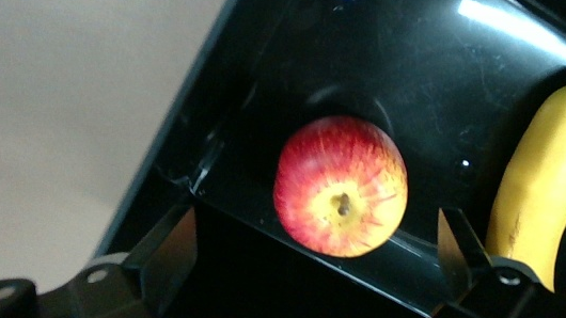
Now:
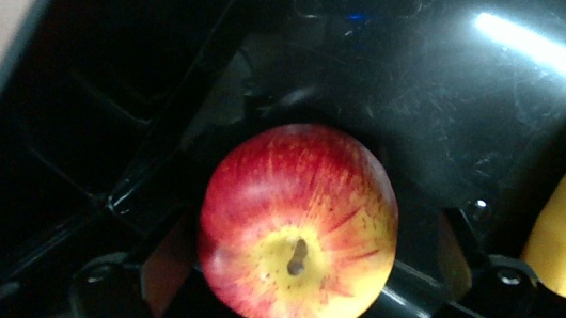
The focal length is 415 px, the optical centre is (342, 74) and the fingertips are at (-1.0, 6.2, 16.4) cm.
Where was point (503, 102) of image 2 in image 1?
[475, 89]
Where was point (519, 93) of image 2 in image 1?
[486, 81]
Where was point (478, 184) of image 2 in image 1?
[462, 149]
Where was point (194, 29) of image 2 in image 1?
[250, 54]
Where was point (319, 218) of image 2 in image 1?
[357, 176]
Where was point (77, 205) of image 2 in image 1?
[166, 191]
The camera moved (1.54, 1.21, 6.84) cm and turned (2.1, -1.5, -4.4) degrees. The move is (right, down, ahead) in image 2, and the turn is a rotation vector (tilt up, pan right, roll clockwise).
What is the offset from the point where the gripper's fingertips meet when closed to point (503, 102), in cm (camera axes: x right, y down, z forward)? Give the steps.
Same point in image 1: (475, 89)
Lens distortion: small
Corrected for the turn = (475, 89) rotated by (-2.1, 1.5, 4.4) degrees = (485, 115)
Disparity in x = 485 - 503 = -18 px
Pixels from centre = 485 - 342 = 143 px
Depth = (focal length * move right - pixels from centre * move ahead) / disparity = (415 * 1.54 - 143 * 6.84) / (-18) = (639.1 - 978.12) / (-18) = -339.02 / (-18) = 18.8 cm
Right of the camera = (x - centre x) * depth / focal length = (503 - 342) * 18.8 / 415 = 7.3 cm
Down from the camera = (y - centre y) * depth / focal length = (102 - 74) * 18.8 / 415 = 1.3 cm
Offset = (right, down, depth) - fingertips = (7.3, 1.3, 18.8) - (-1.0, 6.2, 16.4) = (8.3, -4.9, 2.4) cm
Is that point where the fingertips would close? no
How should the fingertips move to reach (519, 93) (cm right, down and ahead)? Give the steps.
Same point in image 1: (486, 81)
Lens distortion: small
Corrected for the turn = (486, 81) rotated by (-2.1, 1.5, 4.4) degrees = (497, 108)
Disparity in x = 497 - 519 = -22 px
Pixels from centre = 497 - 342 = 155 px
Depth = (focal length * move right - pixels from centre * move ahead) / disparity = (415 * 1.54 - 155 * 6.84) / (-22) = (639.1 - 1060.2) / (-22) = -421.1 / (-22) = 19.1 cm
Right of the camera = (x - centre x) * depth / focal length = (519 - 342) * 19.1 / 415 = 8.1 cm
Down from the camera = (y - centre y) * depth / focal length = (93 - 74) * 19.1 / 415 = 0.9 cm
Offset = (right, down, depth) - fingertips = (8.1, 0.9, 19.1) - (-1.0, 6.2, 16.4) = (9.1, -5.3, 2.7) cm
Is that point where the fingertips would close? no
